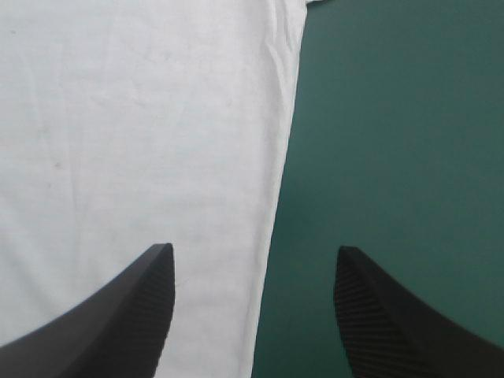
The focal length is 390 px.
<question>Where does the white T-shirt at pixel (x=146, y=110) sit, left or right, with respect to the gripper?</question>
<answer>Left</answer>
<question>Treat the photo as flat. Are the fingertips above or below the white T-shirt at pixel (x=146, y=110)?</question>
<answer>Below</answer>
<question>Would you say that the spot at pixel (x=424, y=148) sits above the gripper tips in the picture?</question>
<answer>Yes</answer>
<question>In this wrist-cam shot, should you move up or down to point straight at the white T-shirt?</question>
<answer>Up</answer>
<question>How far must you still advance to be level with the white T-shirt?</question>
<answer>Roughly 16.4 centimeters</answer>
